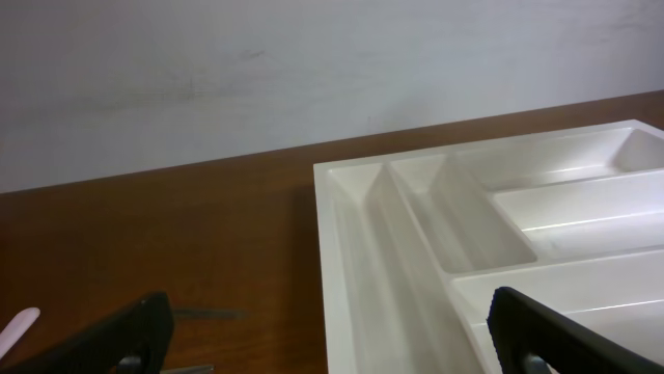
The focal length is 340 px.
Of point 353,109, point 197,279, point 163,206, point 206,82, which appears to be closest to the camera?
point 197,279

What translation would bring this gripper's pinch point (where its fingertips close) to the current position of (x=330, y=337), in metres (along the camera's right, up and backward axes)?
(-0.001, -0.061, -0.119)

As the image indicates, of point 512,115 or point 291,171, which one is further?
point 512,115

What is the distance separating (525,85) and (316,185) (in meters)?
0.464

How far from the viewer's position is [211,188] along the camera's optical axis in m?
0.513

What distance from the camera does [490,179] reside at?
44.4cm

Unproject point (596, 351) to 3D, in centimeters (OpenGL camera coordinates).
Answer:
(4.7, -2.9, -6.0)

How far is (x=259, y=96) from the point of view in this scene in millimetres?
567

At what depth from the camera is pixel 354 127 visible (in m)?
0.610

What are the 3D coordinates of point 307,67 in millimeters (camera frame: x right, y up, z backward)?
(-42, 199, -555)

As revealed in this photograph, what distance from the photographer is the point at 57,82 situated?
52.1 cm

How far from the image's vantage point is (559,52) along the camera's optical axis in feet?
1.926

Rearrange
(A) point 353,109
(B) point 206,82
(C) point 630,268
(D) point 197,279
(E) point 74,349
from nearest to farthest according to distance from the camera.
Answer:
(E) point 74,349
(C) point 630,268
(D) point 197,279
(B) point 206,82
(A) point 353,109

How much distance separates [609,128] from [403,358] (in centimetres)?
40.9

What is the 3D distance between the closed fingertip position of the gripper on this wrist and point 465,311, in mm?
161

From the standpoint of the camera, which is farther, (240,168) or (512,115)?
(512,115)

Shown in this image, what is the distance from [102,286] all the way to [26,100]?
0.380 metres

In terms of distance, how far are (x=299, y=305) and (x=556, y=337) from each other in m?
0.262

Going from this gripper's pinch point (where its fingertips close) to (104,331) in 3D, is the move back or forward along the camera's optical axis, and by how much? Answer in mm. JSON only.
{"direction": "back", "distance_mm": 26}

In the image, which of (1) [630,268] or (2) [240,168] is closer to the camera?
(1) [630,268]

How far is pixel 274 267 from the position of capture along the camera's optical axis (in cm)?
35.2

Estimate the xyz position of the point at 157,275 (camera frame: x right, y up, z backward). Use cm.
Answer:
(-19.0, -9.5, -36.1)

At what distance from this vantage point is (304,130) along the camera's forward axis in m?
0.602

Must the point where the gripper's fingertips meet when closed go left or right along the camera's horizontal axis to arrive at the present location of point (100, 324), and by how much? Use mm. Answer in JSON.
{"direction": "left", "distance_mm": 49}

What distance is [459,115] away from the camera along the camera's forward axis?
62.3 cm

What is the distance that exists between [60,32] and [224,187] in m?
0.331

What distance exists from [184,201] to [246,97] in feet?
0.656
